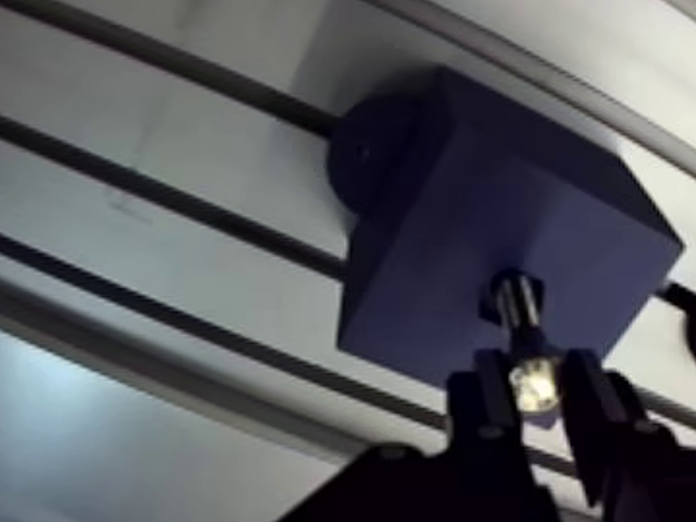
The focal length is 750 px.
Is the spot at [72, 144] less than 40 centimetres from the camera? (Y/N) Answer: Y
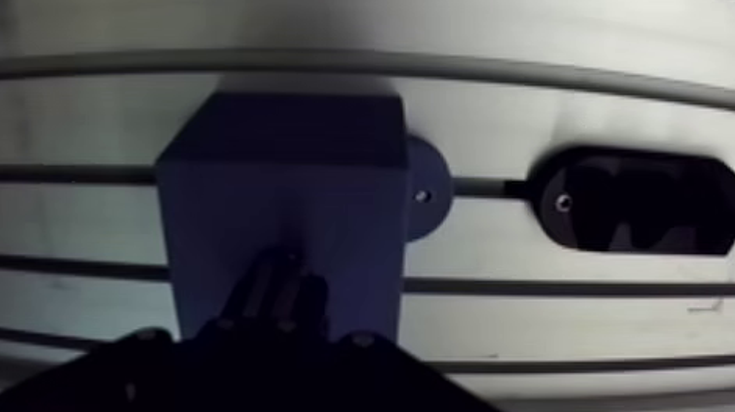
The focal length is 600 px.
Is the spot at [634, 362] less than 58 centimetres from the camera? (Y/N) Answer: Y
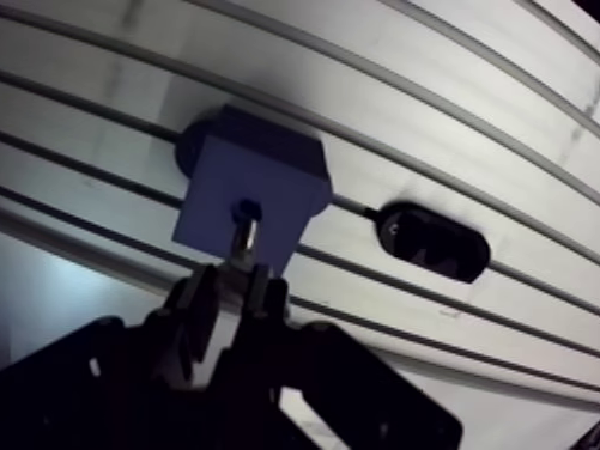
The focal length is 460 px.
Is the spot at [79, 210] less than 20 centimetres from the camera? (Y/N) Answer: N
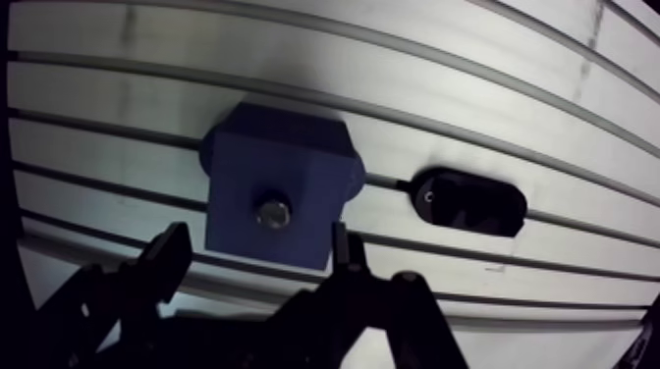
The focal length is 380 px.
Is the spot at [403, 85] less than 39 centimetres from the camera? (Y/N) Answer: Y
